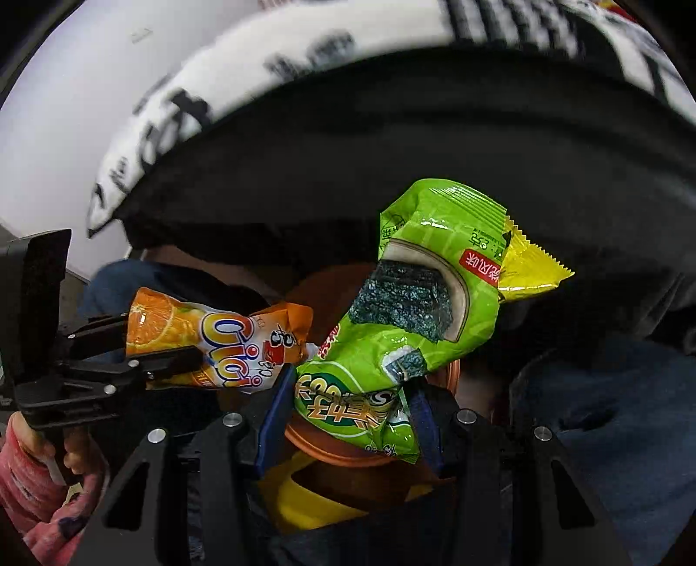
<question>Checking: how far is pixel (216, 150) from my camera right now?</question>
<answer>6 inches</answer>
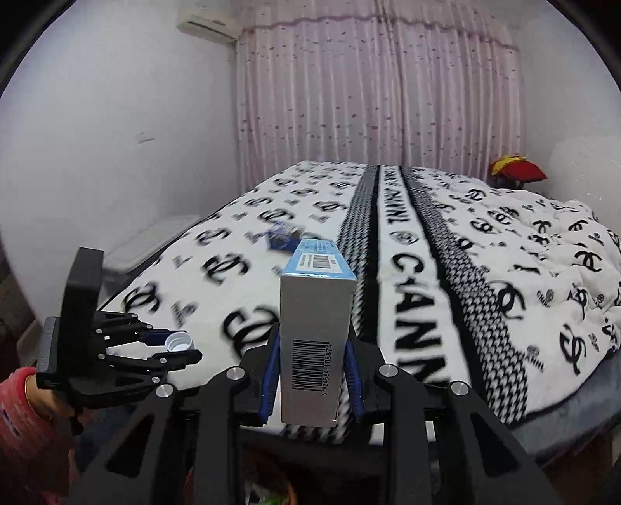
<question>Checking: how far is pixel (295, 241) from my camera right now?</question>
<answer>20 inches</answer>
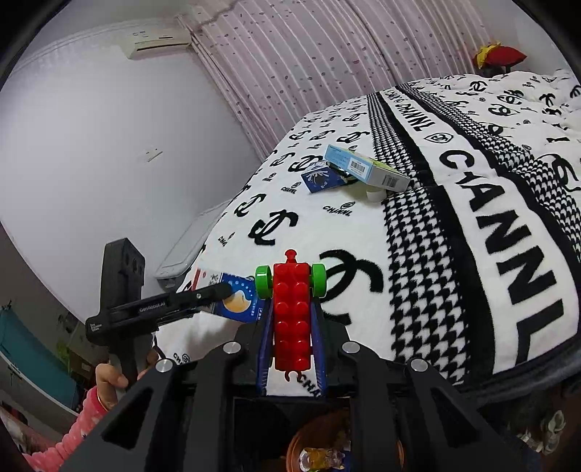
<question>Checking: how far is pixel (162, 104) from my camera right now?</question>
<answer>53 inches</answer>
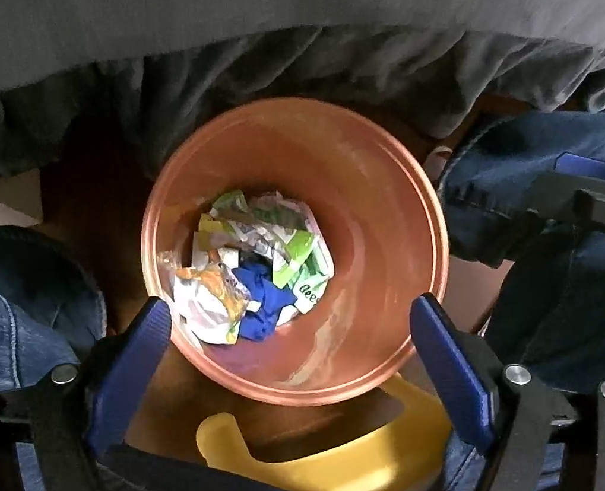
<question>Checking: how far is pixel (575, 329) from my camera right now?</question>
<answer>8 inches</answer>
